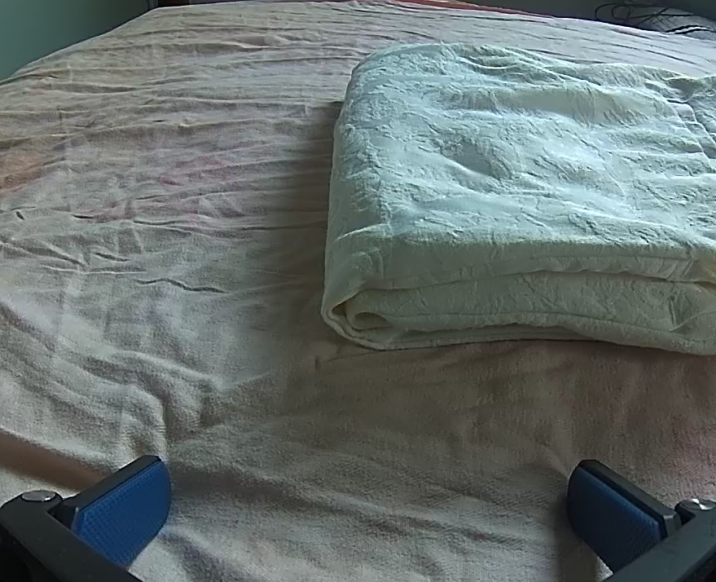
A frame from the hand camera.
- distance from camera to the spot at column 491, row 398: 16 cm.
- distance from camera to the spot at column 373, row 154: 21 cm.
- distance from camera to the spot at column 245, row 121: 33 cm.
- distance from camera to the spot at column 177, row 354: 17 cm.
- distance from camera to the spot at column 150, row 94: 38 cm.
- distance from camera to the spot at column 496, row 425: 15 cm.
